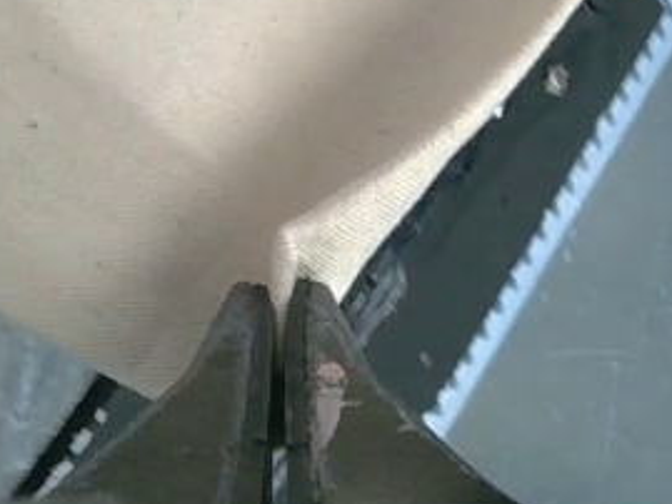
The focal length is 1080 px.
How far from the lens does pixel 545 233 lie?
0.402m

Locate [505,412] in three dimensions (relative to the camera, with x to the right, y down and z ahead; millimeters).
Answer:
(63, 59, 412)

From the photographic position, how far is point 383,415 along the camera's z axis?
0.096 m

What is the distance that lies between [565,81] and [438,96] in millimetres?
239

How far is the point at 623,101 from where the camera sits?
1.372 ft

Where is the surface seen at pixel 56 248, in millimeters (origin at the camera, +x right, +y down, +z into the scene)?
(-45, -1, 173)

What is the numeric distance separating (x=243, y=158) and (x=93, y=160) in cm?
2.5

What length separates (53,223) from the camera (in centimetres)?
17.3

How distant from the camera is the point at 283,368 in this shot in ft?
0.367

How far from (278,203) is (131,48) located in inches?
1.49

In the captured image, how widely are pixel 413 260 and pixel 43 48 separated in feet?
0.672

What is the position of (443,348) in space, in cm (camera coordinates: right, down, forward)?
(3.7, 3.3, 38.0)

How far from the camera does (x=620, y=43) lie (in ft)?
1.334

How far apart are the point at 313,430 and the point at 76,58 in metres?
0.103

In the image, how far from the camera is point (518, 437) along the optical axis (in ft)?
1.373

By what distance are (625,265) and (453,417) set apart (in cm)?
10.6

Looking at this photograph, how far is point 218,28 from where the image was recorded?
177 mm

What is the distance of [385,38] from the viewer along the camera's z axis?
173mm
